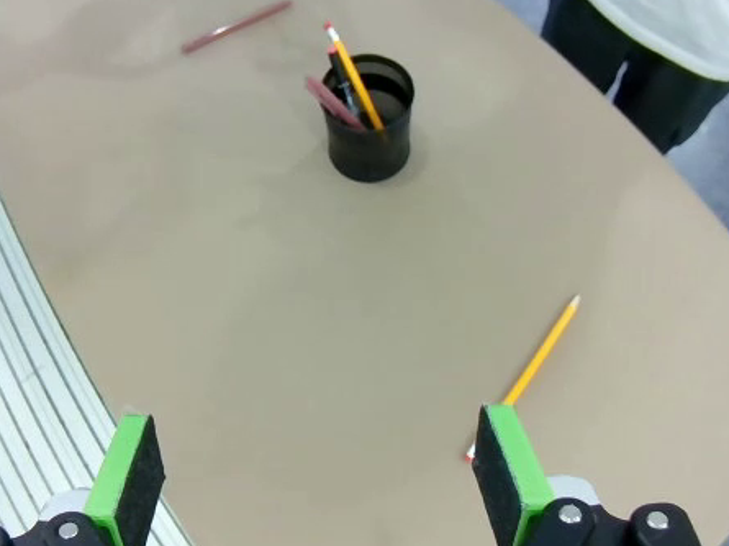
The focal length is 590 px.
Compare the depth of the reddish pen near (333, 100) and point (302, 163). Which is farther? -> point (302, 163)
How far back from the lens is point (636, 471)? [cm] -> 49.0
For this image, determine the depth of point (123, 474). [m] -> 0.121
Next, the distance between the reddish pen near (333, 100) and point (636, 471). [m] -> 0.431
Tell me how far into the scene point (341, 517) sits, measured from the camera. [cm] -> 48.9
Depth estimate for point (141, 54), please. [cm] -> 64.0
